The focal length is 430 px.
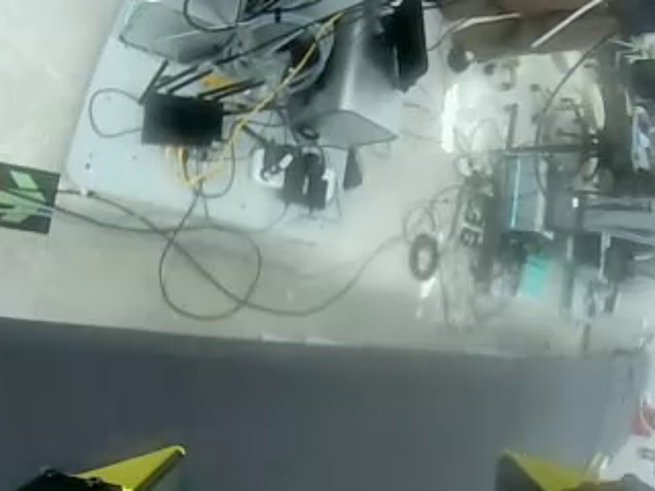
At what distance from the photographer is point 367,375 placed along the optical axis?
1.614ft

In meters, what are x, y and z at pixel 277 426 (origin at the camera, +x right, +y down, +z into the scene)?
(-0.052, 0.181, 0.406)

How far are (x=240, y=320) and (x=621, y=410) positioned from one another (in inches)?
79.28

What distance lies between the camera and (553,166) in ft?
6.453

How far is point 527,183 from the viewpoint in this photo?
2.004m

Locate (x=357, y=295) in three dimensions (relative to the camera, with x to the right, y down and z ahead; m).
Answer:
(0.106, 0.180, 1.546)

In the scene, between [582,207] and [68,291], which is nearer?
[68,291]

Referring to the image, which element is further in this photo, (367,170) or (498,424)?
(367,170)

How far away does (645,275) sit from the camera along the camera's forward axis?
2.026 meters

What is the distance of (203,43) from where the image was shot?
2.815 feet

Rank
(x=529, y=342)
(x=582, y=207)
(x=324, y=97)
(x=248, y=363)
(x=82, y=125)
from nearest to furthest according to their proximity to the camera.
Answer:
(x=248, y=363), (x=82, y=125), (x=324, y=97), (x=582, y=207), (x=529, y=342)

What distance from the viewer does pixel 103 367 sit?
296mm

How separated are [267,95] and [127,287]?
602mm

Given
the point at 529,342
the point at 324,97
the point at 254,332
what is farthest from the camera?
the point at 529,342

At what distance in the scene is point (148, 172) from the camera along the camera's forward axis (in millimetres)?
952

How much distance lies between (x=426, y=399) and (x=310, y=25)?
0.854 metres

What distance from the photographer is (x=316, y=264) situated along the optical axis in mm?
1412

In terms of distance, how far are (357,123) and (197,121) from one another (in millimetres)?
416

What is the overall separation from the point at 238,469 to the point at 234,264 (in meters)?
0.870

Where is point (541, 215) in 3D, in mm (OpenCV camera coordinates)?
(1043, -170, 1940)

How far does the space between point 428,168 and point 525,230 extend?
23.93 inches

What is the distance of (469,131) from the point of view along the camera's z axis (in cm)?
204.9

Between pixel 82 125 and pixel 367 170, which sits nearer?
pixel 82 125
